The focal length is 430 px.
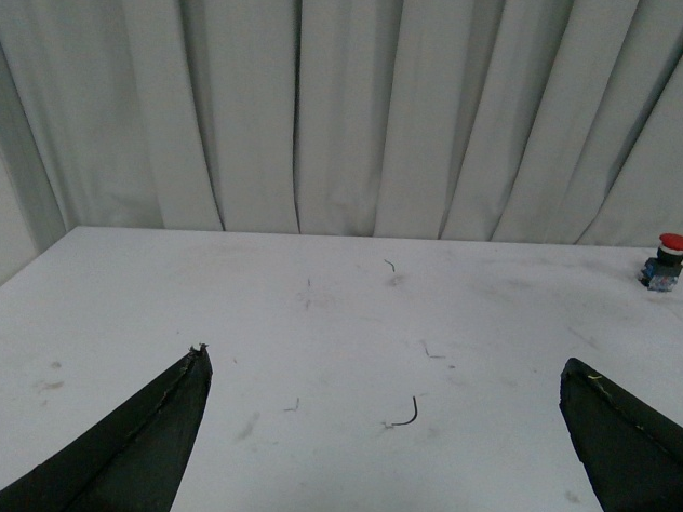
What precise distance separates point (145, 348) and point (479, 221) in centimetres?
50.4

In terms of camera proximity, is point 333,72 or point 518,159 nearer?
point 333,72

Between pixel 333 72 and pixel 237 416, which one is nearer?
pixel 237 416

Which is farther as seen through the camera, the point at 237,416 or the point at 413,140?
the point at 413,140

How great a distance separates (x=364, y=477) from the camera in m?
0.34

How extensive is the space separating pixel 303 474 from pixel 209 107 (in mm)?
471

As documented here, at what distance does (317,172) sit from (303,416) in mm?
357

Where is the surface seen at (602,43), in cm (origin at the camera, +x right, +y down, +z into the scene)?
(30.7, -25.0, 50.7)

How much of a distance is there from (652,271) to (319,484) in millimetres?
540

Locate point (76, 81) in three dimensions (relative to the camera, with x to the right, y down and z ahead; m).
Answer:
(-0.348, -0.229, 0.564)

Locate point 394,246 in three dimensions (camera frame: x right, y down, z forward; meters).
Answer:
(0.084, -0.014, 0.678)

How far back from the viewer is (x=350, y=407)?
1.324 feet

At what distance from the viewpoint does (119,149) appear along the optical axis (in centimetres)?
62.6

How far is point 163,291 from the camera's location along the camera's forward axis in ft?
1.83

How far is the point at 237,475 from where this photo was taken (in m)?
0.34

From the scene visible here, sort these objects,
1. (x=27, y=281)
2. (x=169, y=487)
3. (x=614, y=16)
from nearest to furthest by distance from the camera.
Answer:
(x=169, y=487) < (x=614, y=16) < (x=27, y=281)

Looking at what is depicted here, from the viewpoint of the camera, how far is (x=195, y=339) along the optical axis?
0.48 m

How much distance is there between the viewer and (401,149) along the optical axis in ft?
1.95

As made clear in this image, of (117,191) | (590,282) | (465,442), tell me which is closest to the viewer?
(465,442)

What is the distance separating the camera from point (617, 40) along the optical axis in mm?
506

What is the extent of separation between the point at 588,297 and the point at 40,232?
78.7 cm

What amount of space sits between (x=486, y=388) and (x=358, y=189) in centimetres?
33.8

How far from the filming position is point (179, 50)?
0.53 metres
